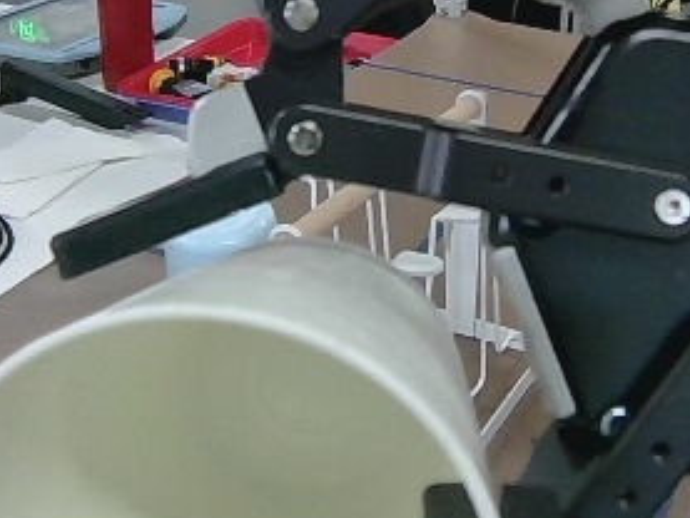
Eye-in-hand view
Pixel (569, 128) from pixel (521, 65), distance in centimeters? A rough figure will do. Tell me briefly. Just about 115 cm.
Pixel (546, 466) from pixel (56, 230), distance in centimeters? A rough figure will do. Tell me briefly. Just about 95 cm.
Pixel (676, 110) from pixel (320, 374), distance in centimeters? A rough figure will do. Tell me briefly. Just about 8 cm.
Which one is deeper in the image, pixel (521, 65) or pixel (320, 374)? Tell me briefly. Pixel (521, 65) is the more distant one.
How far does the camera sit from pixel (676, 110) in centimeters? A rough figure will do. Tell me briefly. Close to 18 cm.
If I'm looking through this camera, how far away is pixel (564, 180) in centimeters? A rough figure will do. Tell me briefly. Maybe 17 cm.
